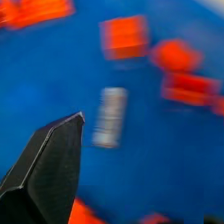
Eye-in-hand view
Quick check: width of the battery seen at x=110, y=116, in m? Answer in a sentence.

The battery seen at x=110, y=116 measures 0.020 m across.

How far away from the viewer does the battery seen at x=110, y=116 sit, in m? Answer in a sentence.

Relative to the camera, the battery seen at x=110, y=116 sits at a depth of 0.182 m.

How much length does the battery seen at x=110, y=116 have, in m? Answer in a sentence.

Tip to tip, the battery seen at x=110, y=116 measures about 0.048 m.

